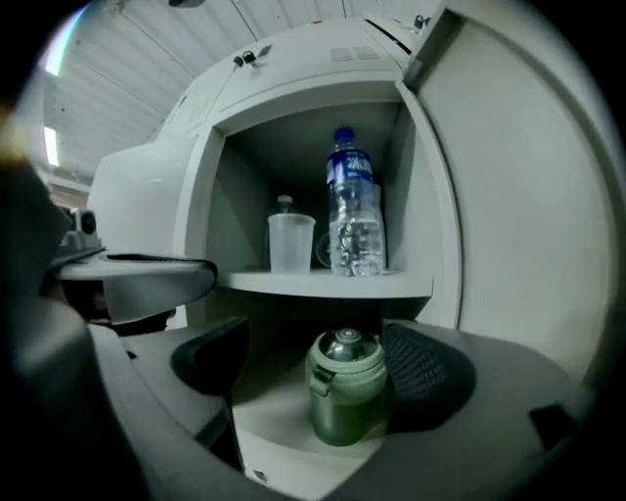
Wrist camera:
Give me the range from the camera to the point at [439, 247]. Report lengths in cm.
Roughly 11.5cm from the viewpoint.

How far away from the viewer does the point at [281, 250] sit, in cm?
Its depth is about 18.3cm.

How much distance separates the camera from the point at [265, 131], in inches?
I'd say 8.1in.

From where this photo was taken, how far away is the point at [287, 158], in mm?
Estimated at 279mm.

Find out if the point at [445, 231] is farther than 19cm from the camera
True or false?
False

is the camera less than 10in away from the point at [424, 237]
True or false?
True

